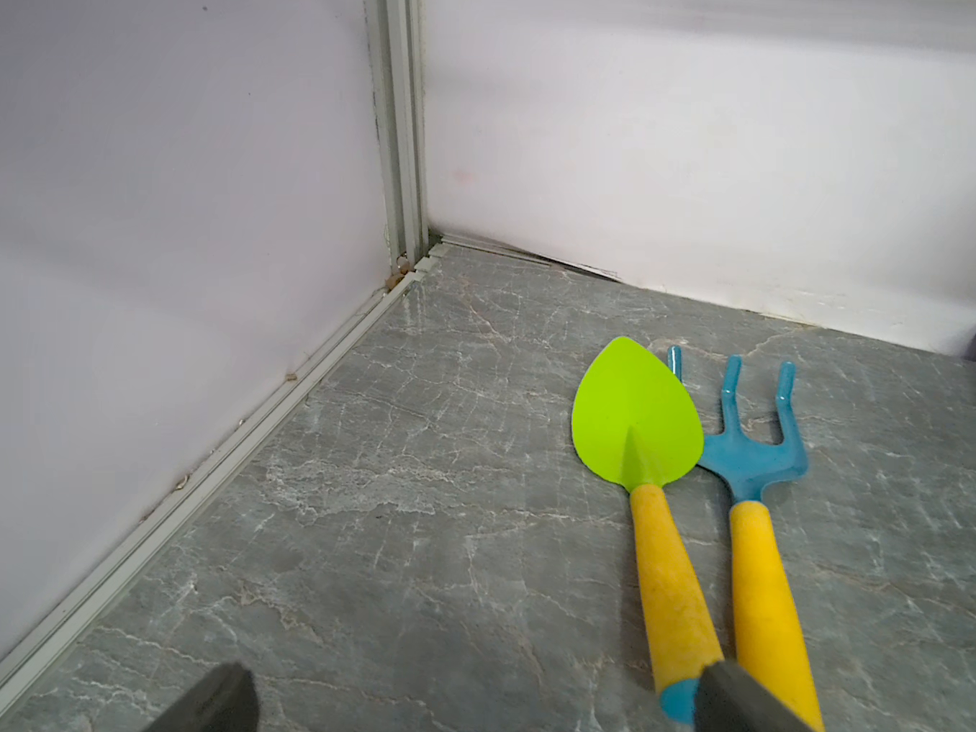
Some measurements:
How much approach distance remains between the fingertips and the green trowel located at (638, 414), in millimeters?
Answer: 191 mm
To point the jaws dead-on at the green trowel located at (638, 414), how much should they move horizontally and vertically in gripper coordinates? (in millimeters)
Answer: 102 mm right, then 41 mm down
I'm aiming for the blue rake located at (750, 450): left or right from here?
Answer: right
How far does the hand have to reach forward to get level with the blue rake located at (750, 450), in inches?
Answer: 6.6 in
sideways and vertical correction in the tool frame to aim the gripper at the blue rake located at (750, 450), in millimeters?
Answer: 158 mm right, then 51 mm down
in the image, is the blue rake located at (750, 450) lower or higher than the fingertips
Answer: higher
